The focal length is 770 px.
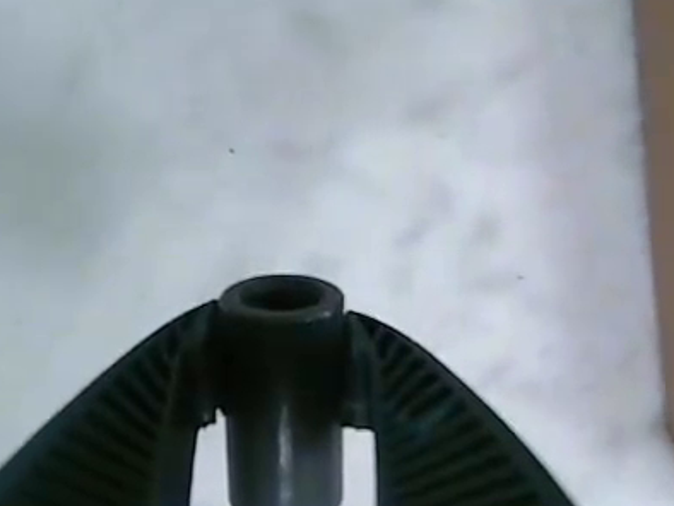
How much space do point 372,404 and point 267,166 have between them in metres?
0.074

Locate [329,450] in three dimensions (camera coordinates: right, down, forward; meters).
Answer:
(-0.001, 0.032, 0.128)

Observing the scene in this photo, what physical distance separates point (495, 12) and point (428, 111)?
0.087 feet

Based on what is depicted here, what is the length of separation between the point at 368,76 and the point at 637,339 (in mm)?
95

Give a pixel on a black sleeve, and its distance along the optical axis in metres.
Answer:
[283, 414], 0.122 metres

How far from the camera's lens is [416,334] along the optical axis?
184 mm

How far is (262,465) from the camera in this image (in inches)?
4.93

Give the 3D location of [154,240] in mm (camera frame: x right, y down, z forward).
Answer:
(-40, -3, 167)

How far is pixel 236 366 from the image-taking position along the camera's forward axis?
0.122 m

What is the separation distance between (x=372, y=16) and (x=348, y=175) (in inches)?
1.38

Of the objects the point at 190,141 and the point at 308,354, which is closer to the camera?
the point at 308,354

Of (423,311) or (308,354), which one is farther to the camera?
(423,311)

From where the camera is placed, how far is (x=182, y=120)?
0.163m

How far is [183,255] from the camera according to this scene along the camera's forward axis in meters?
0.169

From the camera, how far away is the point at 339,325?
0.124 meters

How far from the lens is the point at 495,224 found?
183 millimetres

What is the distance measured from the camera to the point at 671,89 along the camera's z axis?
17.2 centimetres
